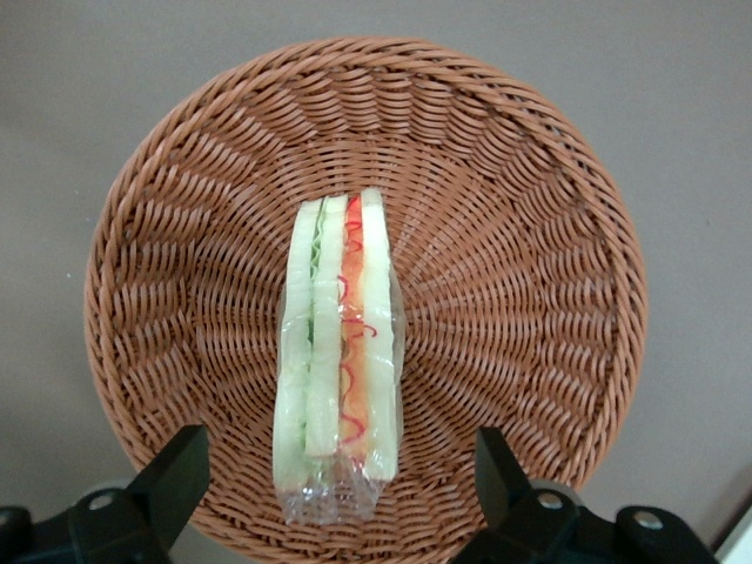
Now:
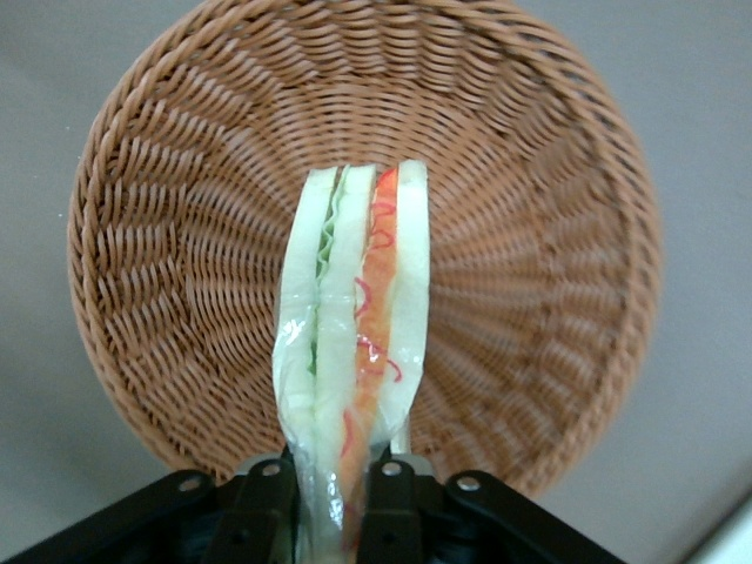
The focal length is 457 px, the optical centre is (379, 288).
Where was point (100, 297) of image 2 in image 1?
[117, 355]
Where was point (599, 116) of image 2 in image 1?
[580, 163]
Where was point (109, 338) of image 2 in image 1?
[126, 394]
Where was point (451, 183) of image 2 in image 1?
[447, 227]
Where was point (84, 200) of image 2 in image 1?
[100, 262]
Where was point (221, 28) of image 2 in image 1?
[231, 99]
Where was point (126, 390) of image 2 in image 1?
[143, 445]
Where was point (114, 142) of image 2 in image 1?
[130, 206]
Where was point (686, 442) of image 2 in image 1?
[682, 454]
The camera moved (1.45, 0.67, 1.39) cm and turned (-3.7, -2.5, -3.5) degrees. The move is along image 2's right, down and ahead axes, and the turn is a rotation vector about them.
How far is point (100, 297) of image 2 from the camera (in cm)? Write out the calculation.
Same point in image 1: (117, 355)
Lens distortion: small
With the camera's turn undone = (117, 355) rotated by (3.7, 2.5, 3.5) degrees = (142, 309)
Disparity in x = 142 - 100 = 42 px
Pixels from centre = 142 - 379 = -237 px
Depth = (focal length * move right - pixels from centre * move ahead) / disparity = (457 * 1.45 - (-237) * 1.39) / 42 = (662.65 - (-329.43)) / 42 = 992.08 / 42 = 23.6 cm
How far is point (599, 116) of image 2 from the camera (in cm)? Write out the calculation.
Same point in image 1: (580, 163)
Lens distortion: small
With the camera's turn undone = (580, 163) rotated by (3.7, 2.5, 3.5) degrees = (617, 141)
Disparity in y = 141 - 116 = 25 px
Pixels from centre = 141 - 288 = -147 px
Depth = (focal length * move down - pixels from centre * move ahead) / disparity = (457 * 0.67 - (-147) * 1.39) / 25 = (306.19 - (-204.33)) / 25 = 510.52 / 25 = 20.4 cm
